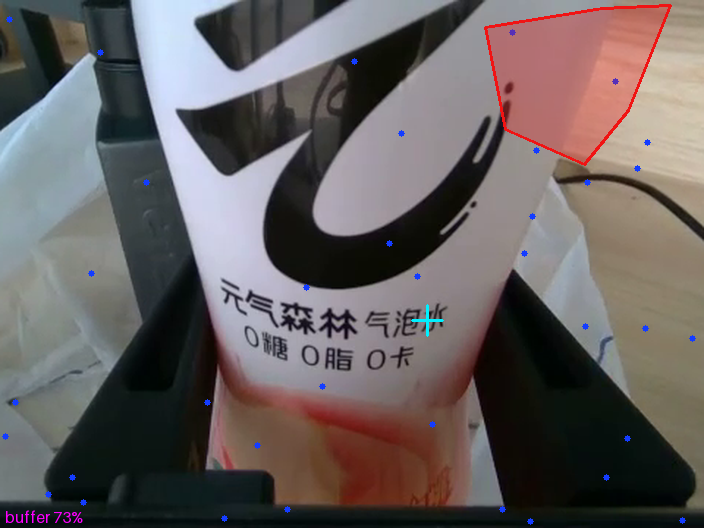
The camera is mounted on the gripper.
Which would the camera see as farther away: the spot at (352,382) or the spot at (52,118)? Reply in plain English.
The spot at (52,118) is the farther one.
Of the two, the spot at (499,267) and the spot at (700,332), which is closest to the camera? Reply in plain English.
The spot at (499,267) is closer.
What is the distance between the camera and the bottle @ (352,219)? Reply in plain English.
Its depth is about 0.063 metres.
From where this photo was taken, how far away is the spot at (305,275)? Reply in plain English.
It's about 0.068 metres away.
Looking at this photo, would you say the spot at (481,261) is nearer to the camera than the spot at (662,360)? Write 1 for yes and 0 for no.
1
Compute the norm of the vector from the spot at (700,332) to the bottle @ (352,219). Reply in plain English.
0.236 metres or so.
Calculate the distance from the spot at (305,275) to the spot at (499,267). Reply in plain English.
Just about 0.032 metres.
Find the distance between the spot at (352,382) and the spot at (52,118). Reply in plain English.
They're about 0.171 metres apart.
